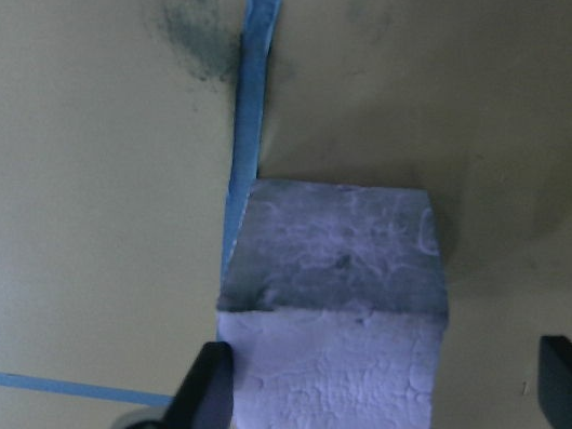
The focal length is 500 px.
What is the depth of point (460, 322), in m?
0.21
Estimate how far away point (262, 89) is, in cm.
15.9
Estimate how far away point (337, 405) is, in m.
0.14
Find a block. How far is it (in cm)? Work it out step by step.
Pixel: (334, 307)
Endpoints: (218, 304), (447, 304)
Apparent size = 447 - 218 = 229 px
True size ~ 5.9 cm
Depth = focal length * true size / apparent size = 500 * 5.9 / 229 = 12.9 cm
